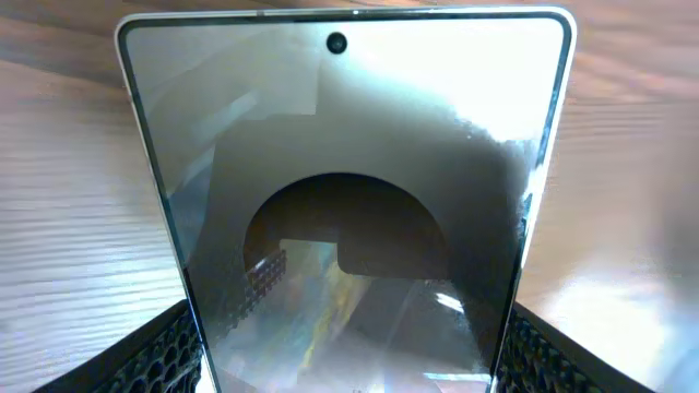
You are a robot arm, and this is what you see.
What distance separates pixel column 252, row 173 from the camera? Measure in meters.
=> About 0.075 meters
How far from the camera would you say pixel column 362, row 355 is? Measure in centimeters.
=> About 9.6 centimeters
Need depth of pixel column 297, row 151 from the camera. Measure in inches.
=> About 2.9 inches
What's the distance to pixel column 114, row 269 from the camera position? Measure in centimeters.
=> About 15.4 centimeters
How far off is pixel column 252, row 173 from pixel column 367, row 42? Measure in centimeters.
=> About 3.5 centimeters
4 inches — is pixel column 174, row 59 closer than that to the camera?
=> Yes
